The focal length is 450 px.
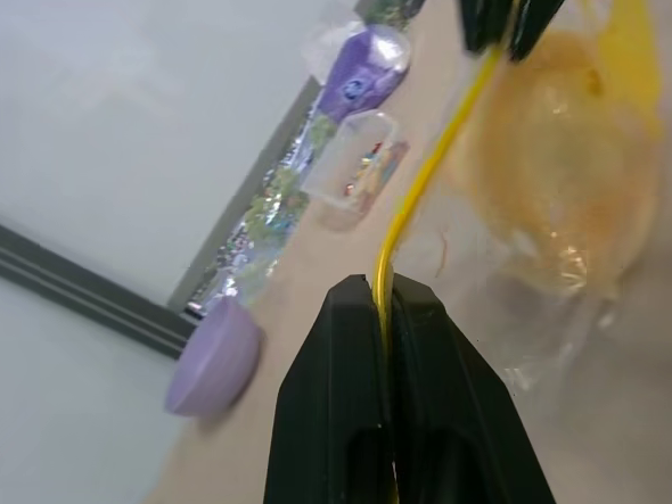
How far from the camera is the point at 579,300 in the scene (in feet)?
0.55

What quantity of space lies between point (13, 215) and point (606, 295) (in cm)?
73.4

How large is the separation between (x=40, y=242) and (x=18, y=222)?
0.04 meters

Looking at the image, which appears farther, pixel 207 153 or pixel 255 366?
pixel 207 153

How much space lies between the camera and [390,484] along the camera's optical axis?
6.7cm

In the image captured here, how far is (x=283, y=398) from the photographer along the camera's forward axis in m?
0.07

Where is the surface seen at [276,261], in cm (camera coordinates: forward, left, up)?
(54.6, 7.3, -1.1)

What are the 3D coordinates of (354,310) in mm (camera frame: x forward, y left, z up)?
(75, -3, -10)

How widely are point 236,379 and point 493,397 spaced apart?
14.76 inches

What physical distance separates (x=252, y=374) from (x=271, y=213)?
380 mm

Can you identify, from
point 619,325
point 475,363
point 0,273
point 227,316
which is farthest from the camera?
point 0,273

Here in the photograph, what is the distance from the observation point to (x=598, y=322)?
16.0 cm

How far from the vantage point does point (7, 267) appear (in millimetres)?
622

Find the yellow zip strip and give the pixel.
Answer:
(428, 175)

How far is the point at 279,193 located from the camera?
74.8 cm

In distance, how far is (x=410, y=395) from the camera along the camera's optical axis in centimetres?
6.4

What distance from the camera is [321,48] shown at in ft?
1.89

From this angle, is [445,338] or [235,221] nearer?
[445,338]
